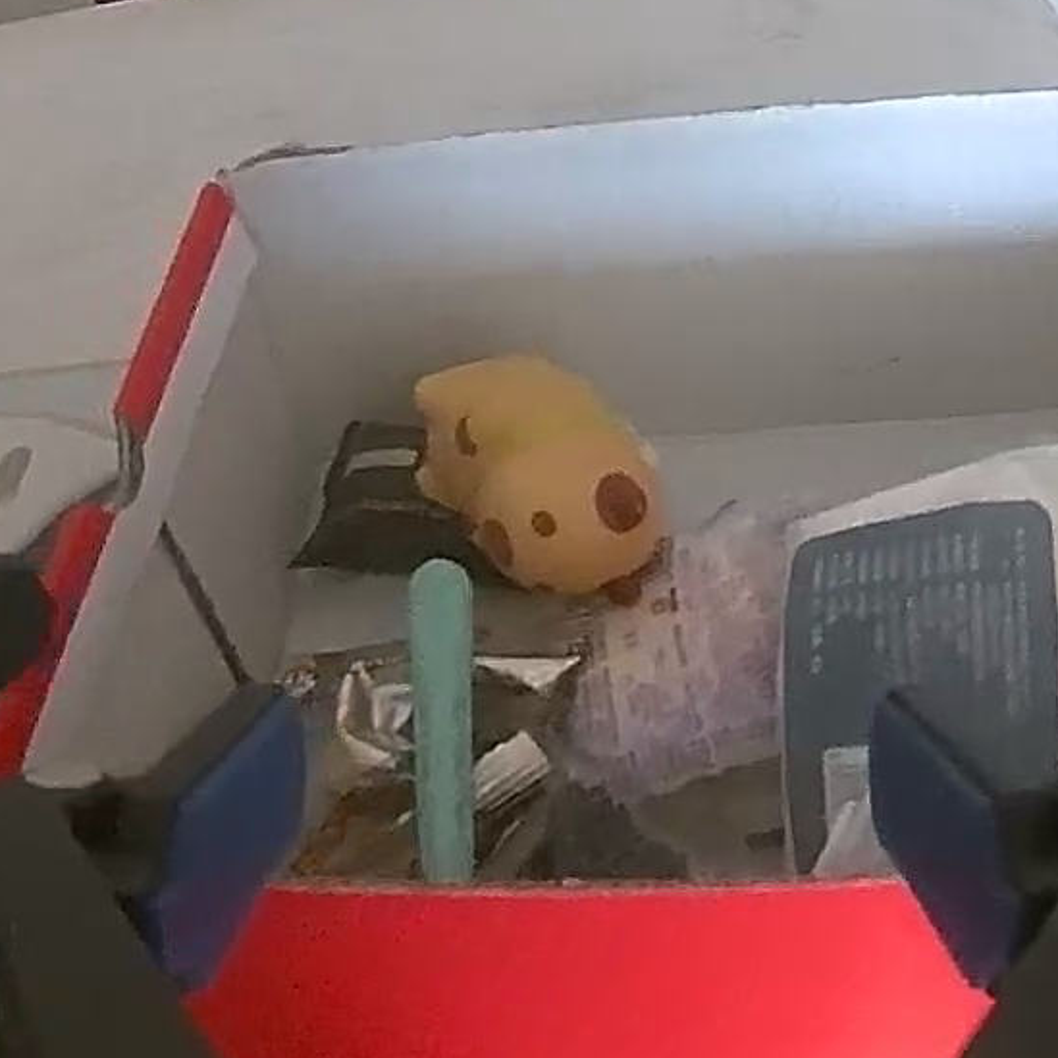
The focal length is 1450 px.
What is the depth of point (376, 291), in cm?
39.8
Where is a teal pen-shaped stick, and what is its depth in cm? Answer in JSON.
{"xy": [438, 721], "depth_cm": 30.5}
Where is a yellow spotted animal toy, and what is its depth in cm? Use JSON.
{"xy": [534, 446], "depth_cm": 33.6}
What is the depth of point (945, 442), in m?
0.410
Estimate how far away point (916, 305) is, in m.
0.393
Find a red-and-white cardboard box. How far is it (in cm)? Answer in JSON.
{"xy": [742, 162], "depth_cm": 36.8}
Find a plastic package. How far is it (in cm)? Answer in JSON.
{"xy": [925, 625], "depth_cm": 29.0}
